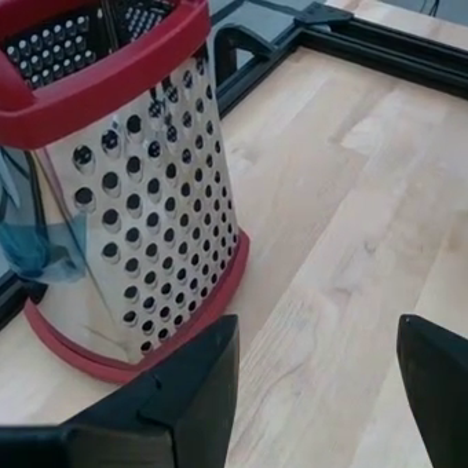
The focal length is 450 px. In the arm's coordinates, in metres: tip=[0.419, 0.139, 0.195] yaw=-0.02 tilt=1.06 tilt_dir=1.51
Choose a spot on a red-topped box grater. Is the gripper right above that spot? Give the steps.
Red-topped box grater: pixel (94, 164)
Going straight down, the gripper lands: below the picture
Offset right in the picture ≈ -0.081 m
Offset up in the picture ≈ 0.082 m
Picture right, in the arm's axes = (cos(yaw), sin(yaw)) = (cos(-0.02), sin(-0.02)) = (1.000, -0.020)
Picture up, in the arm's axes = (-sin(yaw), cos(yaw)) = (0.020, 1.000)
Move = offset right × picture right + offset up × picture up = -0.081 × (1.000, -0.020) + 0.082 × (0.020, 1.000) = (-0.079, 0.084) m
New position = tip + move = (0.419, 0.139) + (-0.079, 0.084) = (0.340, 0.223) m
Distance to move = √((-0.079)² + 0.084²) = 0.115 m
Lined up (within 0.02 m)? 0.115 ≥ 0.02, so no
